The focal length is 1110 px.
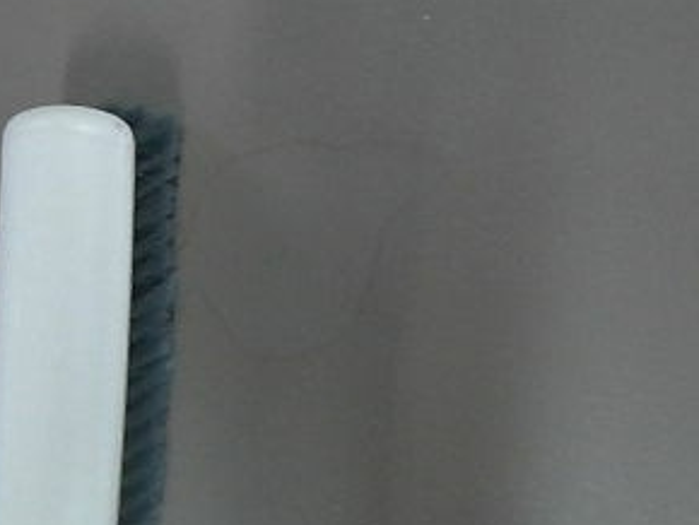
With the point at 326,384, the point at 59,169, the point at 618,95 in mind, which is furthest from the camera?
the point at 326,384

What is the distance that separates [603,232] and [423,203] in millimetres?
56

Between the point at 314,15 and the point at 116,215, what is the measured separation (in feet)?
0.293

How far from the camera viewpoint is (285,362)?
1.173 ft

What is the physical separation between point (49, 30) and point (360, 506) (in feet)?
0.599

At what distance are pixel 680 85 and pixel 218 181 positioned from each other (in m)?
0.146

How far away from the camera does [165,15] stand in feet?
1.158

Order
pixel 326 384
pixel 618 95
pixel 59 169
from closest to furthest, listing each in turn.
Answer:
pixel 59 169, pixel 618 95, pixel 326 384

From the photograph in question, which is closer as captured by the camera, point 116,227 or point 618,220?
point 116,227

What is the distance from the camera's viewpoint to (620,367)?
0.342m

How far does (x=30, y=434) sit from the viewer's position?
0.321m

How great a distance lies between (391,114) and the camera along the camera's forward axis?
0.345 m

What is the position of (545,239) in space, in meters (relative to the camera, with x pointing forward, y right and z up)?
(0.341, 0.060, 0.007)

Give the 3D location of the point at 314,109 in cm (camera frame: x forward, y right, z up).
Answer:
(34.8, -1.1, 4.8)

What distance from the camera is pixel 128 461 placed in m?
0.366

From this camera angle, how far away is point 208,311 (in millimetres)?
360

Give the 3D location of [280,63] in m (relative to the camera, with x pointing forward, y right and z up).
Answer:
(0.349, -0.022, 0.063)

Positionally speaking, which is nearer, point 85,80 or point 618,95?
point 618,95

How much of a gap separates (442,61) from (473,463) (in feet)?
0.409

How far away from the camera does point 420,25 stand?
341 mm

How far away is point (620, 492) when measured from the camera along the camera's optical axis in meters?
0.345

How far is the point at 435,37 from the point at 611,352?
110 mm

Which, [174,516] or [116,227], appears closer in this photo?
[116,227]
